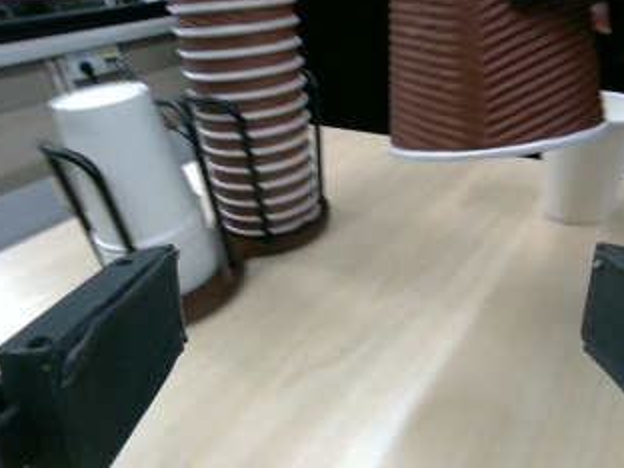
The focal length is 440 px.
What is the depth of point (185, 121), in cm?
27.3
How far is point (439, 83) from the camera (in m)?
0.159
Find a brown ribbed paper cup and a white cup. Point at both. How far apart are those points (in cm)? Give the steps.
Brown ribbed paper cup: pixel (497, 79), depth ~ 14.8 cm
White cup: pixel (587, 165), depth ~ 31.9 cm
Gap in the image plane ~ 12.5 cm
Depth gap = 31.9 - 14.8 = 17.1 cm
Straight-line distance = sqrt(gap in the image plane**2 + depth gap**2) = sqrt(12.5**2 + 17.1**2) = 21.2 cm
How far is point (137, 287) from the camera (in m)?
0.076
